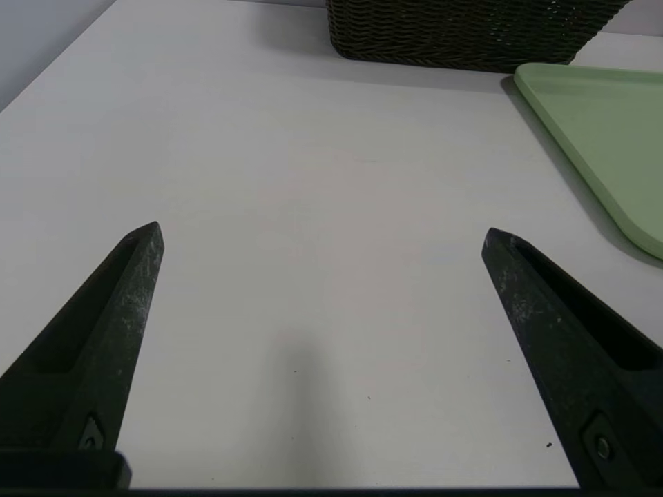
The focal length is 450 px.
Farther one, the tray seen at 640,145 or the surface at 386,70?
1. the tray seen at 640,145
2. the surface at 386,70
2
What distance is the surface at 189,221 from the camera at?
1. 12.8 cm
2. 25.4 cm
2
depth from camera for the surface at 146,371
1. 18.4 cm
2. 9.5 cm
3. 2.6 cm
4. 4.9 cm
1
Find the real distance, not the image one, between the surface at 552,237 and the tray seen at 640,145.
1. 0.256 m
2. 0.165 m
2
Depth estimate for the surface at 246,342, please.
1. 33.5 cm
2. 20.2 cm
2
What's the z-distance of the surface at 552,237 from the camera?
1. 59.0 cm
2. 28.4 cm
2
